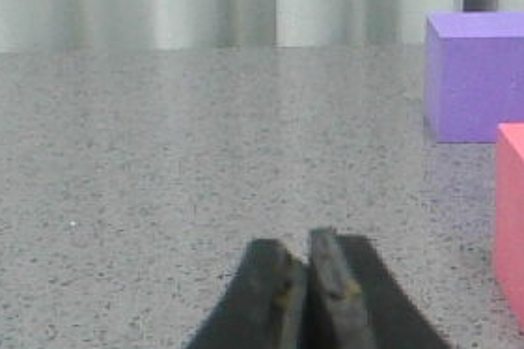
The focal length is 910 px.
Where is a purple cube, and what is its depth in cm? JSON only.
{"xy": [491, 60], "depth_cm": 48.5}
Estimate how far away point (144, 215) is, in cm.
41.2
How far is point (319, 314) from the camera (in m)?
0.108
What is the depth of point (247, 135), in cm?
51.4
